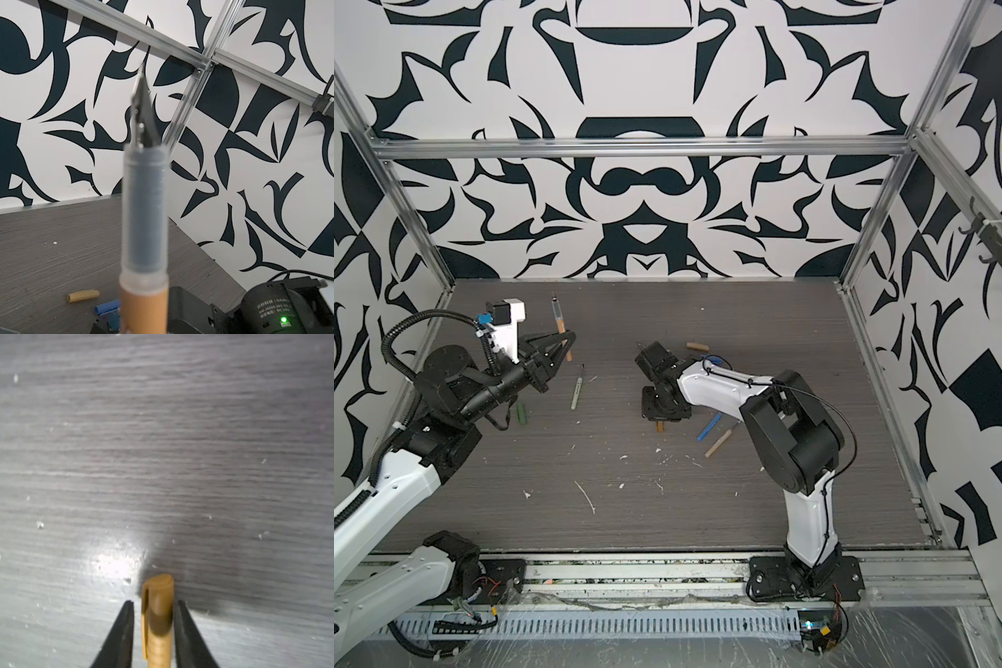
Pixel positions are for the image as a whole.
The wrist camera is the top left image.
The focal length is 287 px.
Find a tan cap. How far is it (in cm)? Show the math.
Location: (82, 295)
Opposite edges: (67, 299), (99, 292)
Apparent size = sqrt((99 - 67)^2 + (299 - 292)^2) = 33 px
Actual size ≈ 5.8 cm
Distance from the camera = focal length * actual size / apparent size = 287 * 5.8 / 33 = 50.4 cm
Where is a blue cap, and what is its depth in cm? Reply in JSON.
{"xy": [107, 308], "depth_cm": 50.7}
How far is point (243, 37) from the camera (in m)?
0.768
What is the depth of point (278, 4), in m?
0.709
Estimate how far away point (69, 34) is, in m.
0.537
